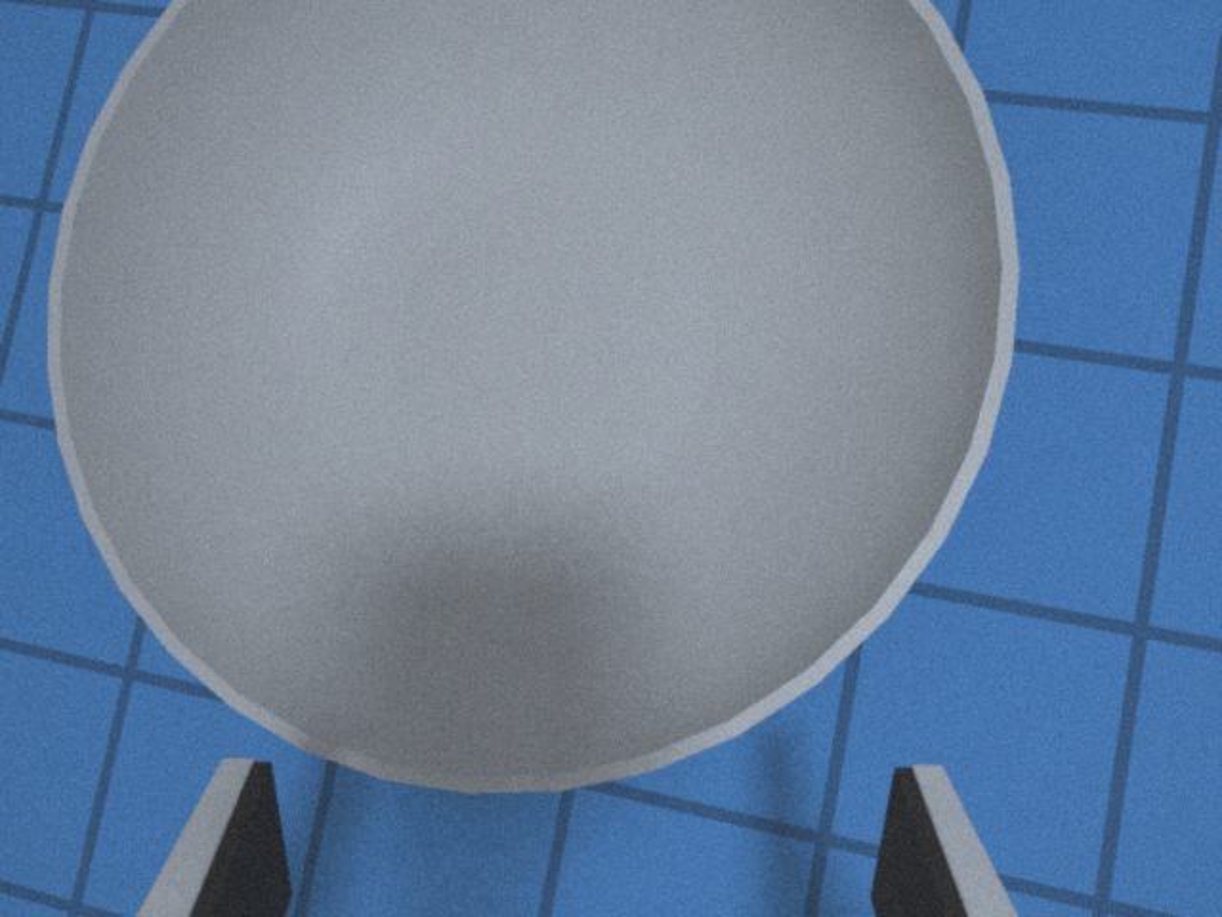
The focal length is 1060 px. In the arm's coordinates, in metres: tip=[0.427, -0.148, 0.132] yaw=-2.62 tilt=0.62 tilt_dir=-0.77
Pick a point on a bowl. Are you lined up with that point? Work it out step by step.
Bowl: at (529, 362)
Going straight down, the gripper lands at: (642, 765)
Gap right in the image ≈ -0.035 m
Gap up in the image ≈ 0.087 m
Image right, in the arm's axes = (cos(yaw), sin(yaw)) = (cos(-2.62), sin(-2.62)) = (-0.867, -0.498)
Image up, in the arm's axes = (-sin(yaw), cos(yaw)) = (0.498, -0.867)
Move = gap right × image right + gap up × image up = -0.035 × (-0.867, -0.498) + 0.087 × (0.498, -0.867) = (0.074, -0.058) m
New position = tip + move = (0.427, -0.148) + (0.074, -0.058) = (0.501, -0.206) m
Distance to move = √(0.074² + (-0.058)²) = 0.094 m
Lined up (within 0.02 m)? 0.094 ≥ 0.02, so no
